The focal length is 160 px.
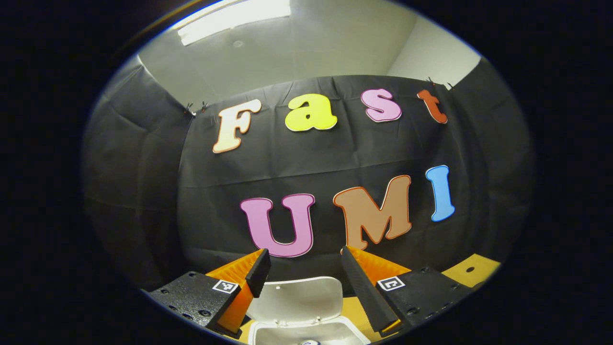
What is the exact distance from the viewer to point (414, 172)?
0.504 meters

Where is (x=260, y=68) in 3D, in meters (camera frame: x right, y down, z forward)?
(-0.503, -1.325, 1.219)

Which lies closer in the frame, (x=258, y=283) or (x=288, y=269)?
(x=258, y=283)

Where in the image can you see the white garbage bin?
(306, 333)

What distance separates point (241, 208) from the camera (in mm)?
581

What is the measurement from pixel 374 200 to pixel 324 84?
670mm

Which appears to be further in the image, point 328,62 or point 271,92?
point 328,62

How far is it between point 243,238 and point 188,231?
0.312m

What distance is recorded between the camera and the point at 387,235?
19.31 inches

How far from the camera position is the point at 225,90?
142.5 centimetres

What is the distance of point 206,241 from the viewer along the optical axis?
1.746 feet

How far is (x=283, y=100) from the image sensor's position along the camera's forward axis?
670 millimetres

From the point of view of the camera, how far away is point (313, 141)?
60.0 cm

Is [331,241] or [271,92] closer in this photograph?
[331,241]

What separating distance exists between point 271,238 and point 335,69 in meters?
1.874

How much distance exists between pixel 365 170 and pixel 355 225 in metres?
0.237

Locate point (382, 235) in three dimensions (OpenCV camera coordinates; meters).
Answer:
(0.295, 0.272, 0.490)

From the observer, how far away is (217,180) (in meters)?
0.611
